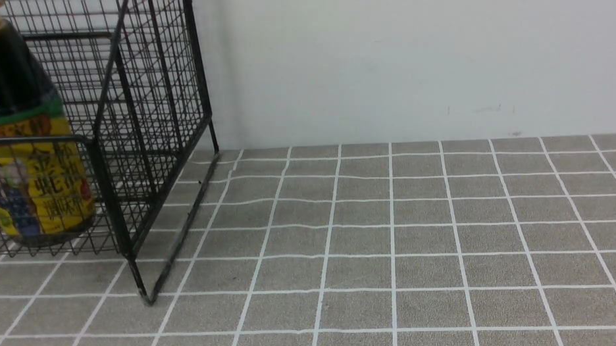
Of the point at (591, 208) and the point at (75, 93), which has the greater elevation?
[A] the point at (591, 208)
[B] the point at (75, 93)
[B] the point at (75, 93)
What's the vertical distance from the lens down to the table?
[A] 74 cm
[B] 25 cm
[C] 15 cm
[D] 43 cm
[B] 25 cm
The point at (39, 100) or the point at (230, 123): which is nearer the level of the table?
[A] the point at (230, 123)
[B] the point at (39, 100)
[A] the point at (230, 123)
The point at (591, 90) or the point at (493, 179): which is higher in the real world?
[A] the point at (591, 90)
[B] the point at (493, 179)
[A] the point at (591, 90)
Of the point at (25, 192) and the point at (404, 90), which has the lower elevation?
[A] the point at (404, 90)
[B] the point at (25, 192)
[A] the point at (404, 90)
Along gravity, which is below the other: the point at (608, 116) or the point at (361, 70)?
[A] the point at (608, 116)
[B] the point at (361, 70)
[A] the point at (608, 116)
